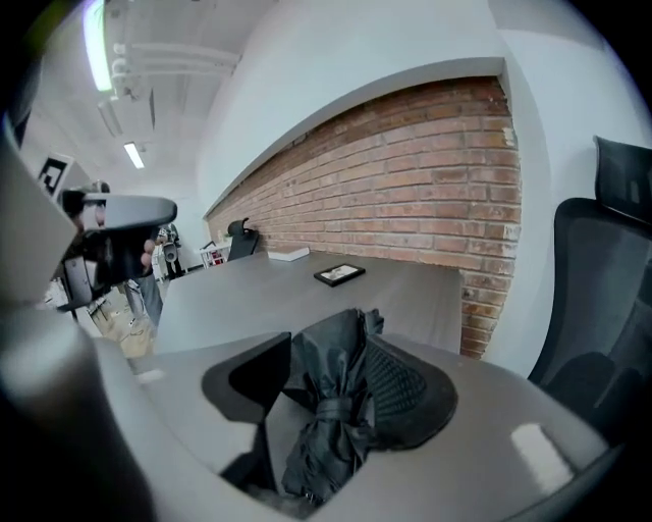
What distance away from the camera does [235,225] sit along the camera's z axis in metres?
1.293

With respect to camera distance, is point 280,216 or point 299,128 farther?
point 280,216

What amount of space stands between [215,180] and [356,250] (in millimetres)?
2071

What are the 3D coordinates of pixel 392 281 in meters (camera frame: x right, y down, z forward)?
(0.197, 0.073, 0.447)

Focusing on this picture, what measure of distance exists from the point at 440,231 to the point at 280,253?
2.419ft

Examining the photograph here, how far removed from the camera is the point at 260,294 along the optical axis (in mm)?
471

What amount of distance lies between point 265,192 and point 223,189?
2.537ft

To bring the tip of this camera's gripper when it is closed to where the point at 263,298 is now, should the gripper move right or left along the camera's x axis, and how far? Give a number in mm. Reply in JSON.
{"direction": "left", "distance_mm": 193}

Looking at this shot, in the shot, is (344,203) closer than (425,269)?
No

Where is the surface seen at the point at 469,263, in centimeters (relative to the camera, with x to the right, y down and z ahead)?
(48.5, 1.9, 41.8)

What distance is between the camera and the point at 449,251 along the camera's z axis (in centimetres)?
45.7

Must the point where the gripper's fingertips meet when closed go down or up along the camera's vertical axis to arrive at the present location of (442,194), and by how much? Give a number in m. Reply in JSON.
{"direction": "up", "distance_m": 0.268}

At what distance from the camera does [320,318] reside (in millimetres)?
333

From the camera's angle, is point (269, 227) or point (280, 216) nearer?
point (280, 216)

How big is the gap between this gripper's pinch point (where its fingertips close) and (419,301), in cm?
33.1

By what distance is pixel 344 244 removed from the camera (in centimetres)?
76.1

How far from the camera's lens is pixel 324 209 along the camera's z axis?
784 millimetres

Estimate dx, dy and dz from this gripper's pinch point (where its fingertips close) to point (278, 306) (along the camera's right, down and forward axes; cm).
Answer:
(-12.8, 7.8, 28.7)

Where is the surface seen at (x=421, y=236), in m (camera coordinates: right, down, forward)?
(0.343, -0.082, 0.514)

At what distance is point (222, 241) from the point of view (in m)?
2.027

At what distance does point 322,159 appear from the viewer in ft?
2.282

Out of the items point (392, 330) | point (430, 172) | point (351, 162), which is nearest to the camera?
point (392, 330)

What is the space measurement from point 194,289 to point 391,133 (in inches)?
40.78

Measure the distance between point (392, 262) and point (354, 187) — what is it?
36.6cm

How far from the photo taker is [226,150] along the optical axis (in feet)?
3.806

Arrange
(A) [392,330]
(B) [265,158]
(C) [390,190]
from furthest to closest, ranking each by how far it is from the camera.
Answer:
(B) [265,158], (C) [390,190], (A) [392,330]

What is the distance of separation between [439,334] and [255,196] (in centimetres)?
150.3
